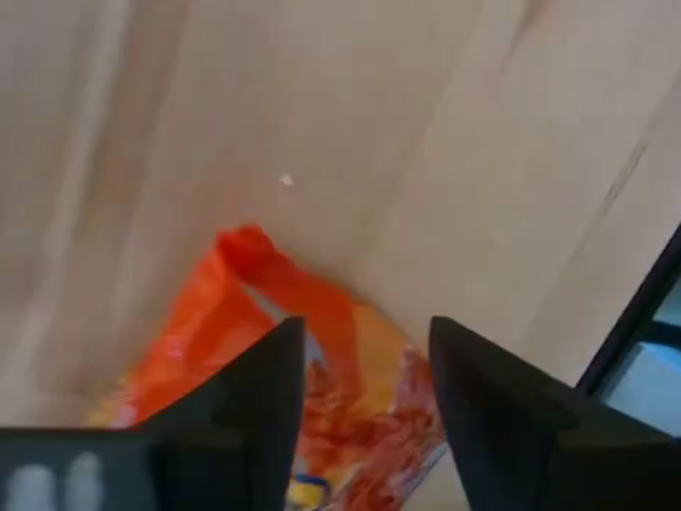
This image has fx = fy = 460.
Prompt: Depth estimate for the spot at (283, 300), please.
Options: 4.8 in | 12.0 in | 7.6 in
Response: 4.8 in

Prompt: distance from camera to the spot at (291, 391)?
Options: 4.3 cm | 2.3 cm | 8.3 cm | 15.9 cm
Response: 8.3 cm

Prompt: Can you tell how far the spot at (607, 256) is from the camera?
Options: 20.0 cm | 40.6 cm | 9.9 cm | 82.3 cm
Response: 20.0 cm

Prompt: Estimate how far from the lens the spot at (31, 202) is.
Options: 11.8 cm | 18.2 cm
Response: 11.8 cm

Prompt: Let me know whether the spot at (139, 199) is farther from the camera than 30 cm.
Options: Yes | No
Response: No

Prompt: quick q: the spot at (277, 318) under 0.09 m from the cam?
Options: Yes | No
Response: No

